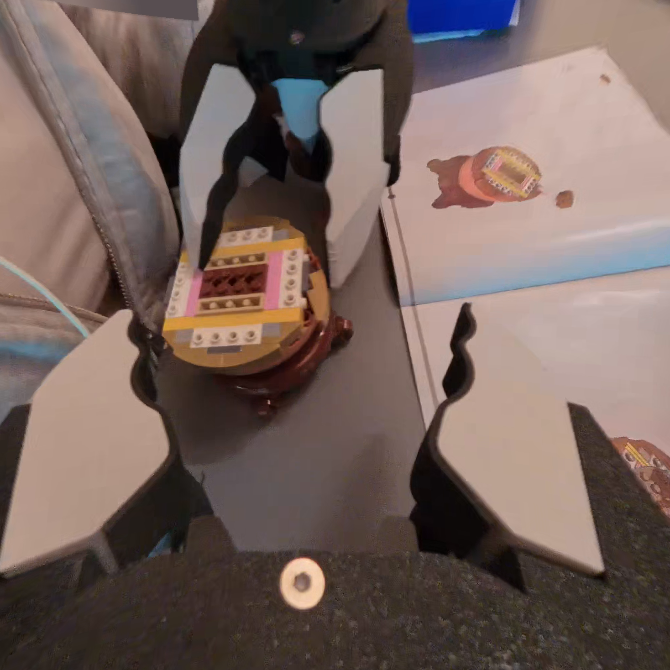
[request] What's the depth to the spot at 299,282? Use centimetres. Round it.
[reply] The camera is 16 cm from the spot at 299,282.
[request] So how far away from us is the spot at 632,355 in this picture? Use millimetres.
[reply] The spot at 632,355 sits about 190 mm away.
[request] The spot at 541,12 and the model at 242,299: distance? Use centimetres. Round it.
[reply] My estimate is 37 cm.
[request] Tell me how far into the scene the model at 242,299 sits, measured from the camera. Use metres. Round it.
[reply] Estimated at 0.16 m.
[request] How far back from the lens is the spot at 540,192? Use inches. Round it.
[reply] Roughly 9 in from the viewpoint.
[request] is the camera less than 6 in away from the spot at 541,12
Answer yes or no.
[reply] no
